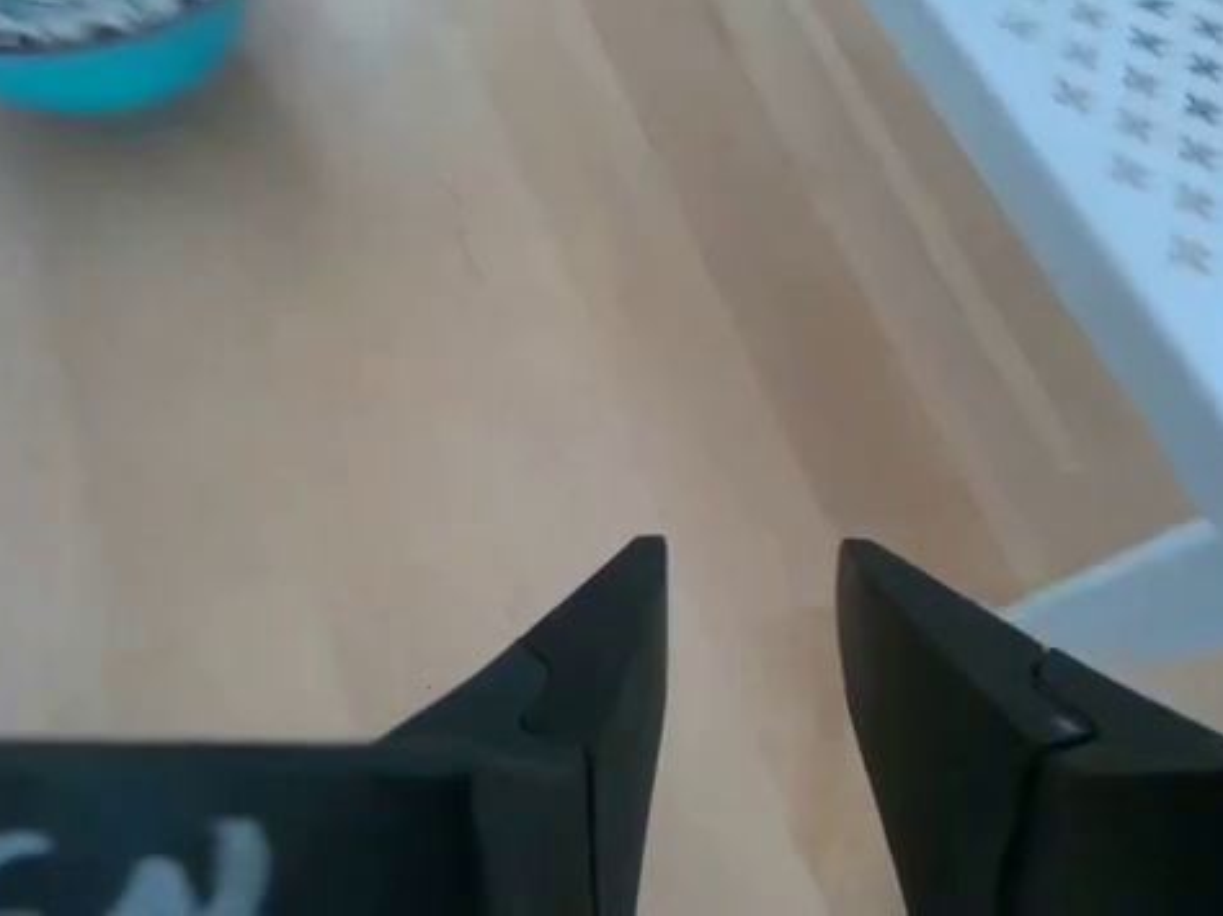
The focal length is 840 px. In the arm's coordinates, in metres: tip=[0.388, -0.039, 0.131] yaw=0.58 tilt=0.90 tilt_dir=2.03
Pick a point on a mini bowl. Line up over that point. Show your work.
Mini bowl: at (125, 73)
Where the gripper would land: (641, 766)
Error right in the image ~ -0.153 m
Error up in the image ~ 0.166 m
Image right, in the arm's axes = (cos(yaw), sin(yaw)) = (cos(0.58), sin(0.58)) = (0.836, 0.548)
Image up, in the arm's axes = (-sin(yaw), cos(yaw)) = (-0.548, 0.836)
Move = error right * image right + error up * image up = -0.153 * (0.836, 0.548) + 0.166 * (-0.548, 0.836) = (-0.219, 0.055) m
New position = tip + move = (0.388, -0.039) + (-0.219, 0.055) = (0.169, 0.016) m
Distance to move = sqrt((-0.219)**2 + 0.055**2) = 0.226 m
Lined up before the move (within 0.02 m)? 0.226 >= 0.02, so no
